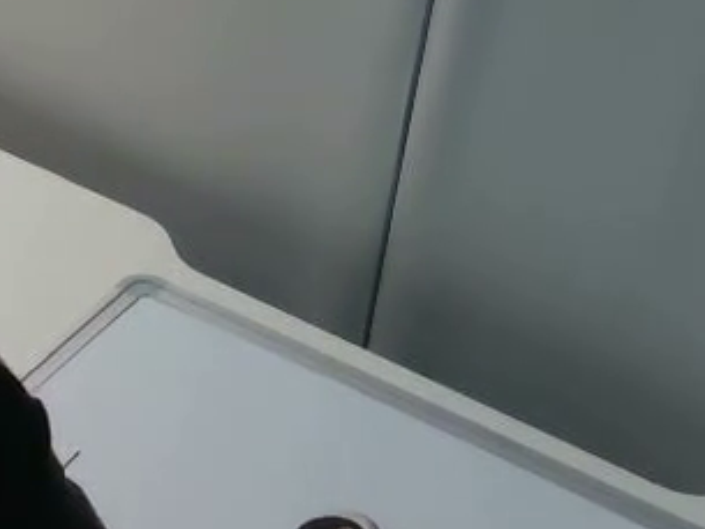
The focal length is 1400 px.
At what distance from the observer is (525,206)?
2.741 ft

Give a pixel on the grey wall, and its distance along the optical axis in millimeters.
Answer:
[662,15], 730 millimeters

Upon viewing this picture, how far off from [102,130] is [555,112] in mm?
346

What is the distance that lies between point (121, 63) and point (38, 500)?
24.52 inches

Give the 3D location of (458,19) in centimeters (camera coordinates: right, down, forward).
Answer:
(6.0, -13.8, 79.3)

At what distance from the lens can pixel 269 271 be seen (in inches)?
38.16

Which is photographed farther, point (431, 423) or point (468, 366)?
point (468, 366)

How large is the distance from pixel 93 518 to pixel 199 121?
0.576m

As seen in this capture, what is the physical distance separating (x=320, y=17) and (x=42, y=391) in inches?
10.74

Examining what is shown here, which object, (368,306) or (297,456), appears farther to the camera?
(368,306)

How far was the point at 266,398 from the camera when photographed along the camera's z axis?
81.0 centimetres

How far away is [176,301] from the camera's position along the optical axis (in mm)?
866

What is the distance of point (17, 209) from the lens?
0.927m

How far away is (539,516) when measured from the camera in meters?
0.768

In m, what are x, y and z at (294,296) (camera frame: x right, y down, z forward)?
(-0.040, 0.022, 0.969)

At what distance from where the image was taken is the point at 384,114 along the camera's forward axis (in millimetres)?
853

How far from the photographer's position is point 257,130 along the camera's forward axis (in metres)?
0.911

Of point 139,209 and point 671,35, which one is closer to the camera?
point 671,35
